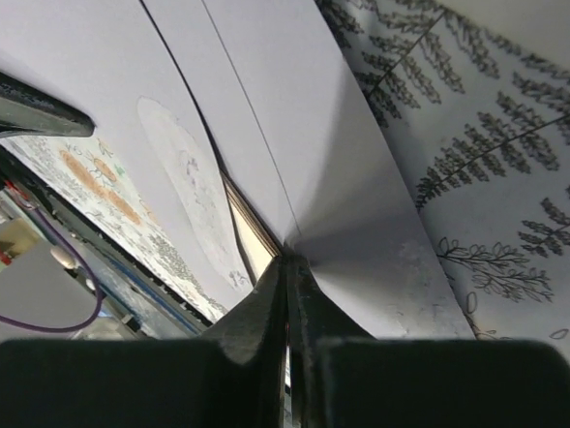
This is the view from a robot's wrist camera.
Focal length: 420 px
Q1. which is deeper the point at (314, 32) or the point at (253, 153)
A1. The point at (253, 153).

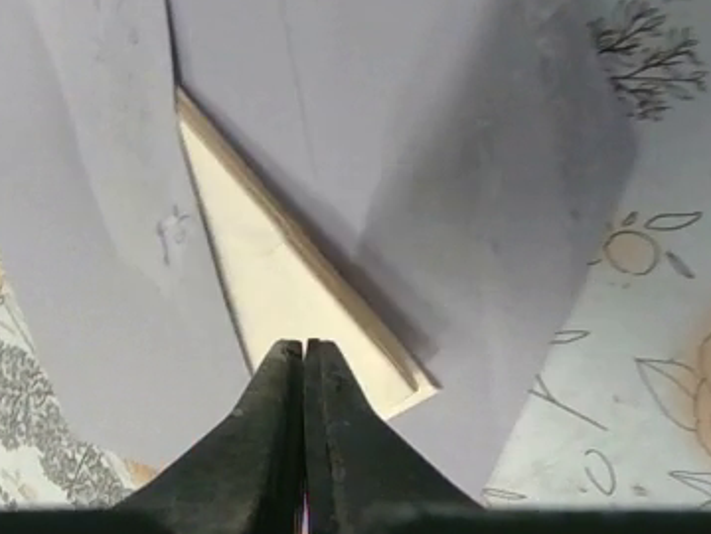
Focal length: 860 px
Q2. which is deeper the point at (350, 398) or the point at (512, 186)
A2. The point at (512, 186).

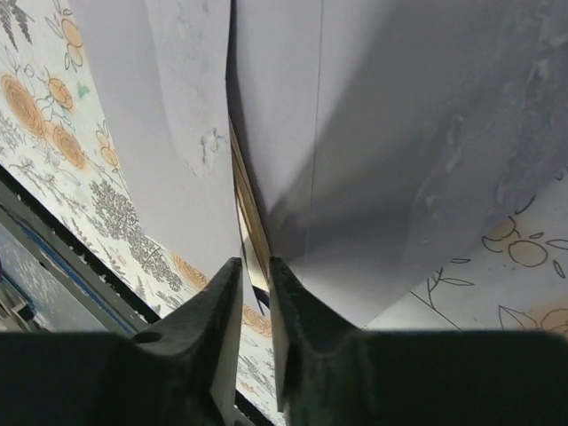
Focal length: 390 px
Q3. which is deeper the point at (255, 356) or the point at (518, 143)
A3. The point at (255, 356).

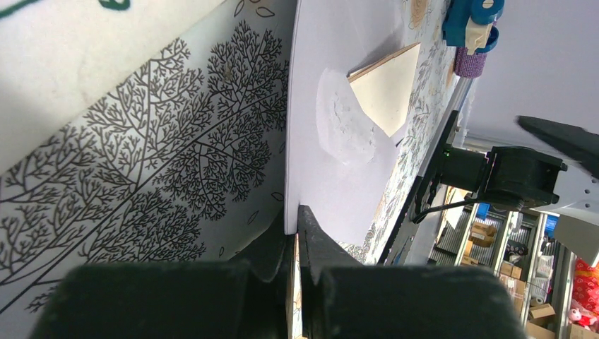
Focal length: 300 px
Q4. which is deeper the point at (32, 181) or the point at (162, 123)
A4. The point at (162, 123).

